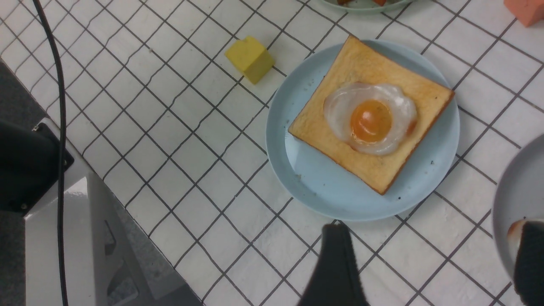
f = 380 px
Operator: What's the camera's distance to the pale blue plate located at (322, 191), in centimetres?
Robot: ~39.2 centimetres
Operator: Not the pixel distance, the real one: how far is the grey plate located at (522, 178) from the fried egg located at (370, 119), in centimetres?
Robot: ~14.1 centimetres
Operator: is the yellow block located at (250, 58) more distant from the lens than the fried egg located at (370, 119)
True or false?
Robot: true
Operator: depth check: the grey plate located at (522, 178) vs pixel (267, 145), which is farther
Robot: pixel (267, 145)
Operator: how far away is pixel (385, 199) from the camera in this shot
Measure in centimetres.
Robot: ~37.0 centimetres
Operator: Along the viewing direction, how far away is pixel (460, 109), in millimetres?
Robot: ~375 millimetres
